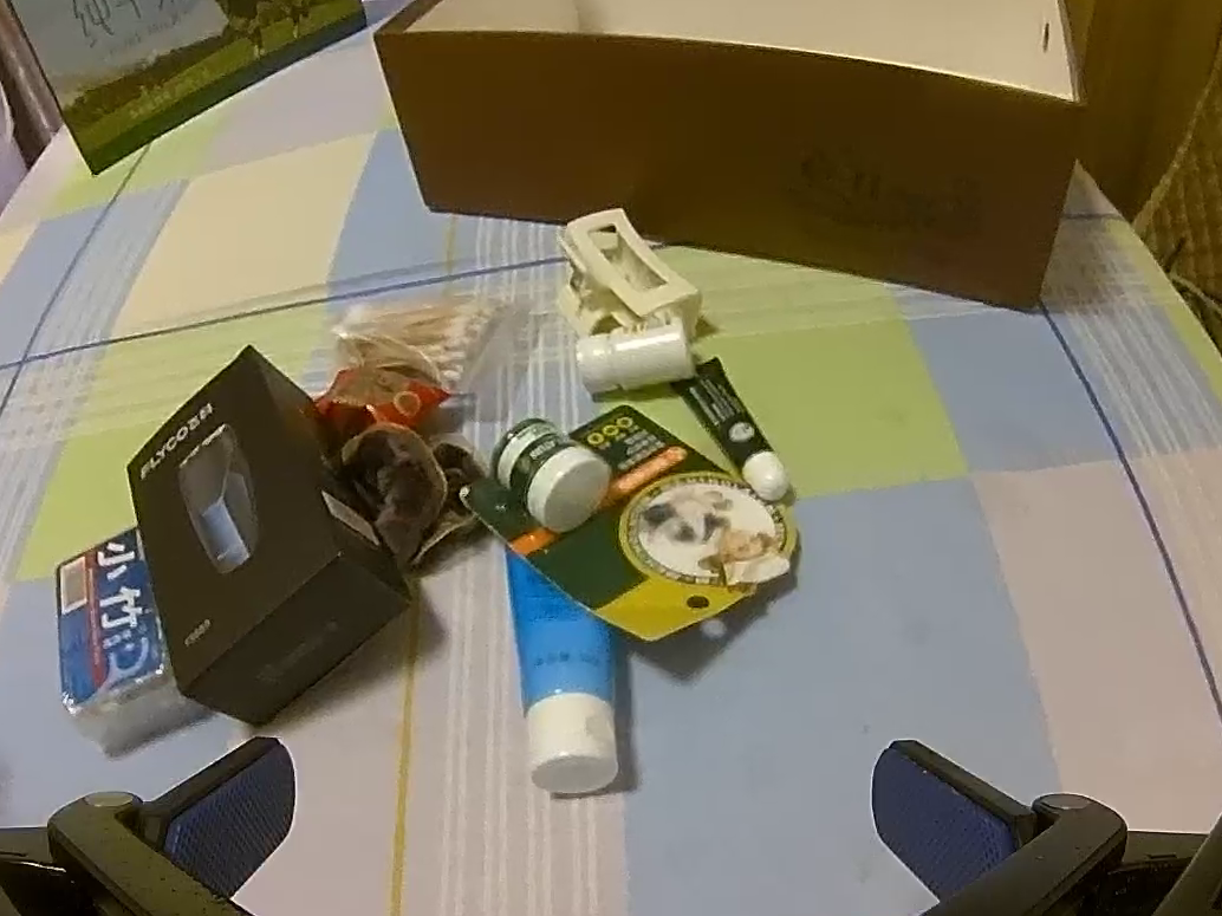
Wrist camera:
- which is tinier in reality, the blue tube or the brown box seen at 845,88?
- the blue tube
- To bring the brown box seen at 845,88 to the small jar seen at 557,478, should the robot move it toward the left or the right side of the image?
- left
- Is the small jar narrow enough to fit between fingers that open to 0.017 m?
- no
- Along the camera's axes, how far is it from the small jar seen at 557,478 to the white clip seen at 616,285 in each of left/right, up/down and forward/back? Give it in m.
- 0.024 m to the right; 0.094 m up; 0.081 m forward
